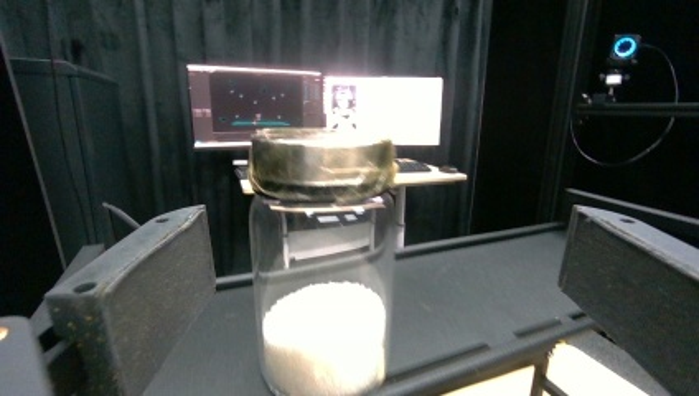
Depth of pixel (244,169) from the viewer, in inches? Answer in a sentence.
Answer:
Pixel (244,169) is at a depth of 69.0 inches.
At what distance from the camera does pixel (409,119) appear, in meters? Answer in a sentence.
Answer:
In camera coordinates, pixel (409,119) has a depth of 1.952 meters.
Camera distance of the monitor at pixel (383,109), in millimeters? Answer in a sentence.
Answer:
In this image, the depth of the monitor at pixel (383,109) is roughly 1931 millimeters.
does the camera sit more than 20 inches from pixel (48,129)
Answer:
yes
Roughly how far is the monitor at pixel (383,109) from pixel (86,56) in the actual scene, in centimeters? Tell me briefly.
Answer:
Straight-line distance, the monitor at pixel (383,109) to pixel (86,56): 142.1 centimeters.
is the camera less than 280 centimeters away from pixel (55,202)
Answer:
yes
